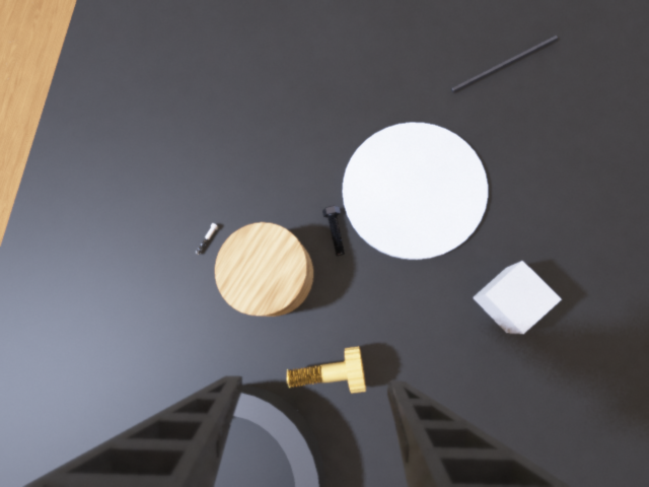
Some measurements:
The camera's distance to the cube at column 516, row 298 comes out to twenty-one centimetres.
The image puts the bolt at column 333, row 372 at a depth of twenty-two centimetres.
From the spot at pixel column 161, row 195 to the bolt at column 333, row 372 it is sixteen centimetres.
The camera's distance to the coaster at column 415, row 191 comes out to twenty-five centimetres.
The estimated distance from the spot at pixel column 576, row 325 to the coaster at column 415, row 191 is twelve centimetres.
The depth of the cylinder at column 264, row 270 is twenty-three centimetres.
From the viewpoint of this photo, the spot at pixel column 161, row 195 is twenty-eight centimetres away.
